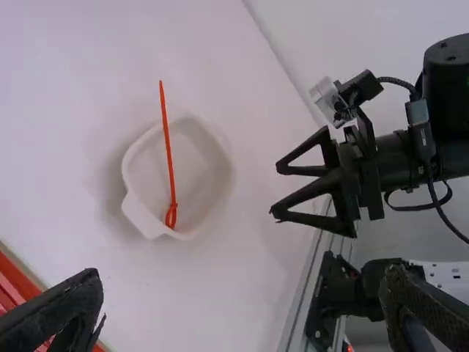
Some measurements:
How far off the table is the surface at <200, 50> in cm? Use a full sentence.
The surface at <200, 50> is 0.0 cm above the table.

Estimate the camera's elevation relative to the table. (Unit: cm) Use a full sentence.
The lens's height over the table is 33.2 cm.

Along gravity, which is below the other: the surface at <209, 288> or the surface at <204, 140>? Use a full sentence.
The one that's lower is the surface at <209, 288>.

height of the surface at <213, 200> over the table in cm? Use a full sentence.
Measured up from the table, the surface at <213, 200> is at 1.6 cm.

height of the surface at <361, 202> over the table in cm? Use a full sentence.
The surface at <361, 202> is 24.6 cm above the table.

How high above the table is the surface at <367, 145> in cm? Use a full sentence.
The surface at <367, 145> is 26.7 cm above the table.

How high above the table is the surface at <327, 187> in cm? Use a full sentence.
Relative to the table, the height of the surface at <327, 187> is 23.2 cm.

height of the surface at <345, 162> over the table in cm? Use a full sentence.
Relative to the table, the height of the surface at <345, 162> is 24.8 cm.

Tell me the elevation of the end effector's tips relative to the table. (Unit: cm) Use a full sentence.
To bring its tips level with the table, the hand must descend 26.4 cm.

